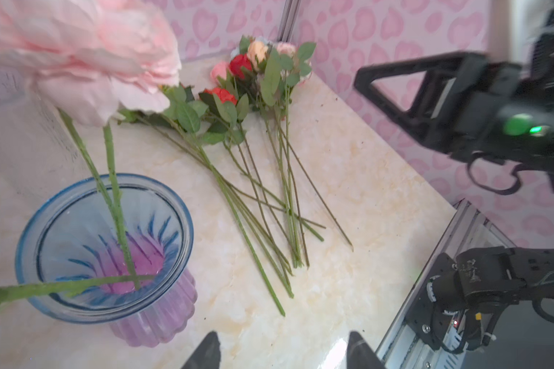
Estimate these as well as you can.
Query: To find the thin green flower stem located at x=120, y=225 in a copy of this photo flipped top-to-bottom, should you look on the left or right?
Result: Left
Query: If an editor dragged the two together until they overlapped, respecting occlusion by depth, which of the pale pink flower located at x=91, y=43 or the vase located at x=67, y=245 would get covered?
Result: The vase
Query: Towing the vase located at x=67, y=245 and the pale pink flower located at x=91, y=43 away from the lens together, is the pale pink flower located at x=91, y=43 the trailing one?
Result: Yes
Query: Turning the camera which way, left or right, would fail to move the thin green flower stem located at x=120, y=225 toward the centre of the frame?
Result: Right
